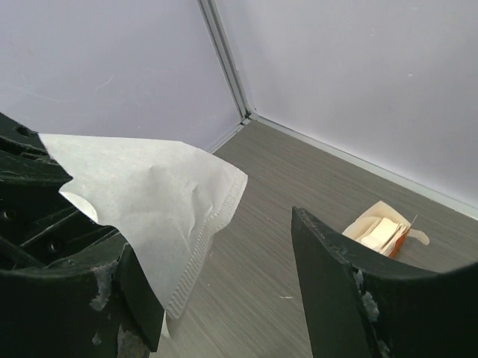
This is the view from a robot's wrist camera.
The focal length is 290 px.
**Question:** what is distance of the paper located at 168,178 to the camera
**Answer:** 0.123 m

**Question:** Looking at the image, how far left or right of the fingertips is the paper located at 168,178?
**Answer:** left: 0.027 m

